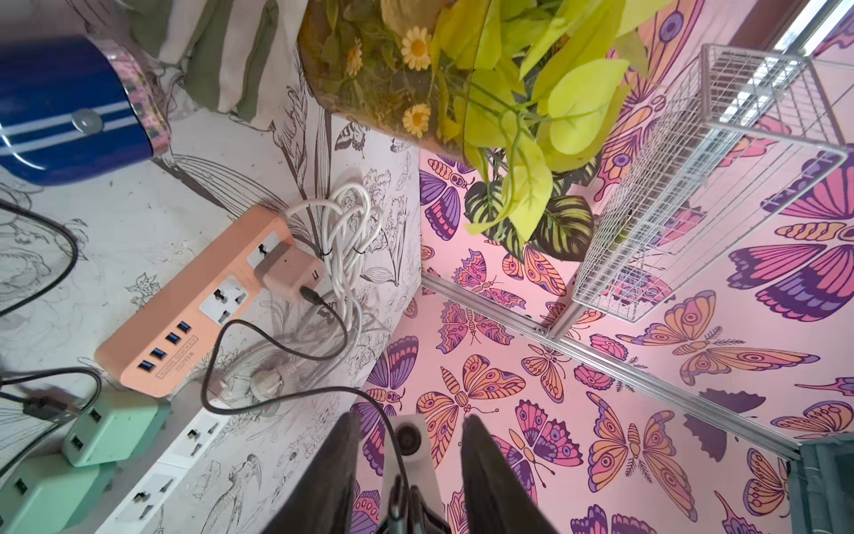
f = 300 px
Sideways distance, fingertips to the peach power strip near (164, 340)? left: 0.179 meters
I need the approach-axis distance from the fingertips to the peach power strip near (164, 340). 0.107 meters
